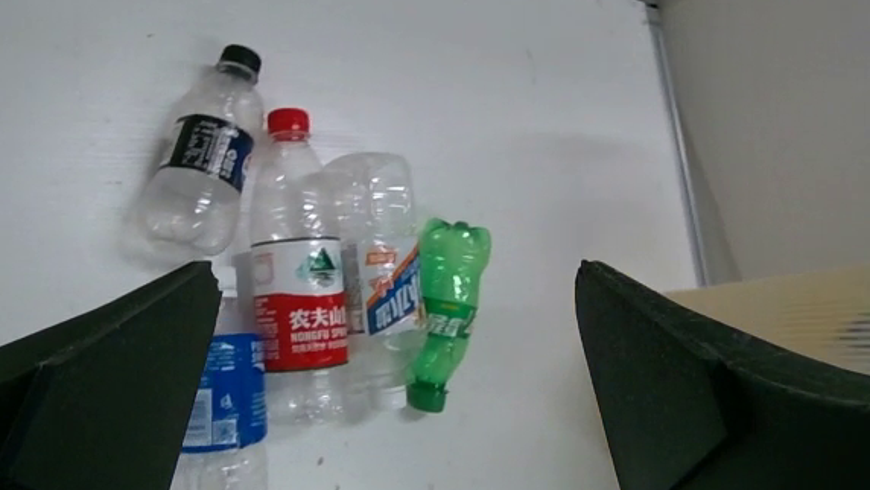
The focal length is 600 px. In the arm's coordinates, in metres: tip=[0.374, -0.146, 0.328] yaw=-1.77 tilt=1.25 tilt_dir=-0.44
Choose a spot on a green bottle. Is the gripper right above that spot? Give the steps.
Green bottle: pixel (455, 251)
Going straight down, the gripper lands at: (138, 342)
Gap right in the picture ≈ 0.228 m
Gap up in the picture ≈ 0.080 m
Picture right, in the arm's axes = (cos(yaw), sin(yaw)) = (cos(-1.77), sin(-1.77)) = (-0.198, -0.980)
Picture up, in the arm's axes = (-sin(yaw), cos(yaw)) = (0.980, -0.198)
Move = gap right · picture right + gap up · picture up = 0.228 · (-0.198, -0.980) + 0.080 · (0.980, -0.198) = (0.033, -0.239) m
Target = tip + move = (0.374, -0.146) + (0.033, -0.239) = (0.407, -0.385) m
Length of the move = √(0.033² + (-0.239)²) = 0.241 m
Lined up (within 0.02 m)? 0.241 ≥ 0.02, so no
